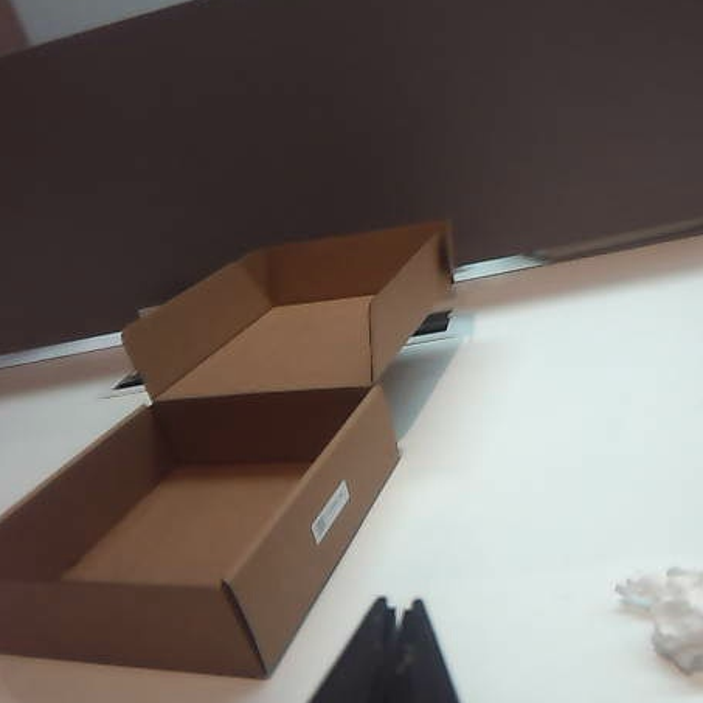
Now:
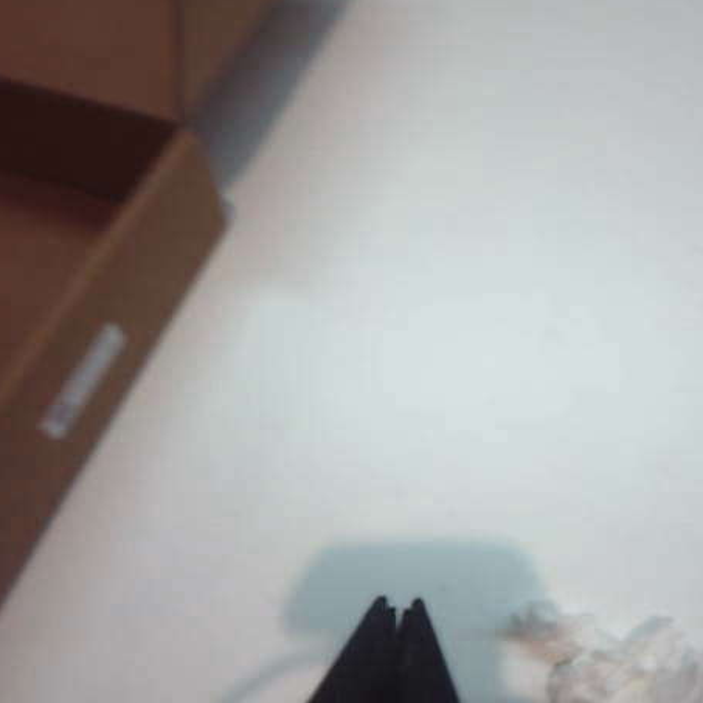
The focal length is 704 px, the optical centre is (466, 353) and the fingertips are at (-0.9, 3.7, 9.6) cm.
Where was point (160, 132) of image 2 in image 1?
[361, 391]
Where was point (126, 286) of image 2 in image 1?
[352, 463]
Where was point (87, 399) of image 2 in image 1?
[333, 527]
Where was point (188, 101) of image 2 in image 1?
[377, 373]
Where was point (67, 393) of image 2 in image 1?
[324, 515]
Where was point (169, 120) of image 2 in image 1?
[366, 385]
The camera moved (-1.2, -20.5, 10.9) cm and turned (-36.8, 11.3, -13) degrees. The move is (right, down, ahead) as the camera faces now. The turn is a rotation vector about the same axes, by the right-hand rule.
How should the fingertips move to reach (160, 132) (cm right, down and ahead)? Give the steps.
Match in image 1: (361, 391)
Lens distortion: small
With the camera's turn undone = (361, 391) rotated by (36.8, -11.3, 13) degrees = (223, -183)
Disparity in y = -183 - 132 = -315 px
Pixels from centre = -183 - 353 = -536 px
Depth = (focal length * move down - pixels from centre * move ahead) / disparity = (704 * (-20.5) - (-536) * 10.9) / (-315) = (-14432 - (-5842.4)) / (-315) = -8589.6 / (-315) = 27.3 cm
Right of the camera = (x - centre x) * depth / focal length = (160 - 466) * 27.3 / 704 = -11.9 cm
Down from the camera = (y - centre y) * depth / focal length = (132 - 353) * 27.3 / 704 = -8.6 cm
From the fingertips = (right, down, depth) - fingertips = (-11.9, -8.6, 27.3) - (-0.9, 3.7, 9.6) = (-11.0, -12.3, 17.7) cm
Between the fingers? no
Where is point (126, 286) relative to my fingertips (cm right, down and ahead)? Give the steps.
Match in image 1: (352, 463)
Lens distortion: small
With the camera's turn undone = (352, 463) rotated by (36.8, -11.3, 13) degrees = (205, -82)
Disparity in y = -82 - 286 = -368 px
Pixels from centre = -82 - 353 = -435 px
Depth = (focal length * move down - pixels from centre * move ahead) / disparity = (704 * (-20.5) - (-435) * 10.9) / (-368) = (-14432 - (-4741.5)) / (-368) = -9690.5 / (-368) = 26.3 cm
Right of the camera = (x - centre x) * depth / focal length = (126 - 466) * 26.3 / 704 = -12.7 cm
Down from the camera = (y - centre y) * depth / focal length = (286 - 353) * 26.3 / 704 = -2.5 cm
From the fingertips = (right, down, depth) - fingertips = (-12.7, -2.5, 26.3) - (-0.9, 3.7, 9.6) = (-11.8, -6.2, 16.7) cm
Between the fingers? no
